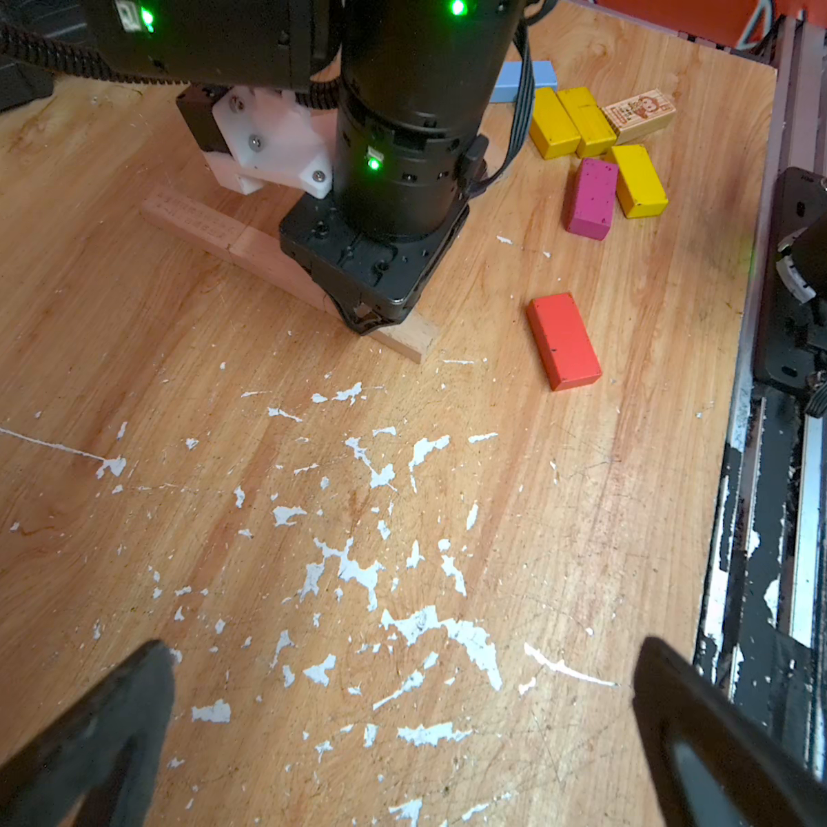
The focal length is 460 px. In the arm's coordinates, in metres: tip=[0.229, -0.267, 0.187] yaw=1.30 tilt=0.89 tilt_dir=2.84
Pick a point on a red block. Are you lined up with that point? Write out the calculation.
Red block: at (563, 342)
Where the gripper would land if lowered vertically: (391, 636)
Gap right in the image ≈ 0.112 m
Gap up in the image ≈ 0.165 m
Image right, in the arm's axes = (cos(yaw), sin(yaw)) = (cos(1.30), sin(1.30)) = (0.267, 0.964)
Image up, in the arm's axes = (-sin(yaw), cos(yaw)) = (-0.964, 0.267)
Move = gap right × image right + gap up × image up = 0.112 × (0.267, 0.964) + 0.165 × (-0.964, 0.267) = (-0.129, 0.152) m
Goal = tip + move = (0.229, -0.267) + (-0.129, 0.152) = (0.100, -0.115) m
Distance to move = √((-0.129)² + 0.152²) = 0.199 m
Lined up (within 0.02 m)? 0.199 ≥ 0.02, so no
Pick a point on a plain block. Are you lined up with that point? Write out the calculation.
Plain block: at (590, 199)
Where the gripper would land if lowered vertically: (391, 636)
Gap right in the image ≈ 0.148 m
Gap up in the image ≈ 0.281 m
Image right, in the arm's axes = (cos(yaw), sin(yaw)) = (cos(1.30), sin(1.30)) = (0.267, 0.964)
Image up, in the arm's axes = (-sin(yaw), cos(yaw)) = (-0.964, 0.267)
Move = gap right × image right + gap up × image up = 0.148 × (0.267, 0.964) + 0.281 × (-0.964, 0.267) = (-0.231, 0.218) m
Goal = tip + move = (0.229, -0.267) + (-0.231, 0.218) = (-0.002, -0.049) m
Distance to move = √((-0.231)² + 0.218²) = 0.318 m
Lined up (within 0.02 m)? 0.318 ≥ 0.02, so no
